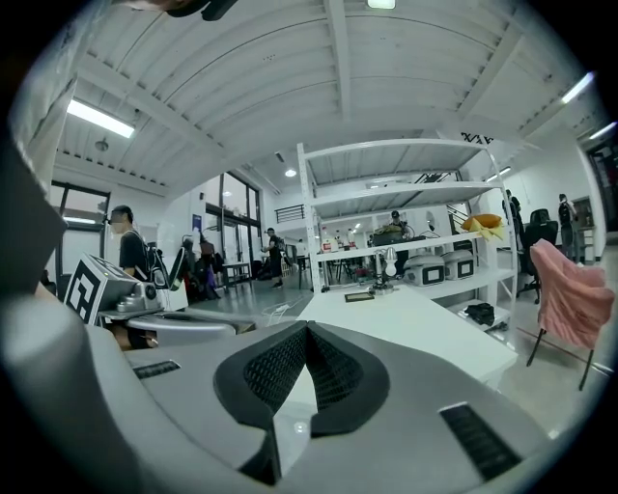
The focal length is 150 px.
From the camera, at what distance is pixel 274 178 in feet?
18.54

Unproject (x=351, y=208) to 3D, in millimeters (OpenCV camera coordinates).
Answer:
(401, -367, 1350)

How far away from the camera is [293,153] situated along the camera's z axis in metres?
4.31

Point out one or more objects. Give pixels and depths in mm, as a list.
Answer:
- table (425,327): 336 mm

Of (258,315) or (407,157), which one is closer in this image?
(407,157)

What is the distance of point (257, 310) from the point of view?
6.786 ft

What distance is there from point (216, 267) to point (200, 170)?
2.32 meters

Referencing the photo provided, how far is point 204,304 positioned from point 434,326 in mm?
3336

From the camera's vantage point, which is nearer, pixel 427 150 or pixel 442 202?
pixel 427 150

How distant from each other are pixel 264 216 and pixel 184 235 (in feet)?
10.98

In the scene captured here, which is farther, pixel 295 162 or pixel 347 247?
pixel 295 162

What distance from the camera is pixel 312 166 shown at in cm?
121.2

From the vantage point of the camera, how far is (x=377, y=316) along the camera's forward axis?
19.28 inches

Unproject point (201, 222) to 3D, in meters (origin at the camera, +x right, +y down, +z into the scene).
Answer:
(-2.817, -0.636, 3.240)

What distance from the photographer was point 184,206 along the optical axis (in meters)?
2.79

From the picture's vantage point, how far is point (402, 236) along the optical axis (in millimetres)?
1149

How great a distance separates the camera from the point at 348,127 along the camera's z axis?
1661 mm

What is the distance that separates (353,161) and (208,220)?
4320 mm
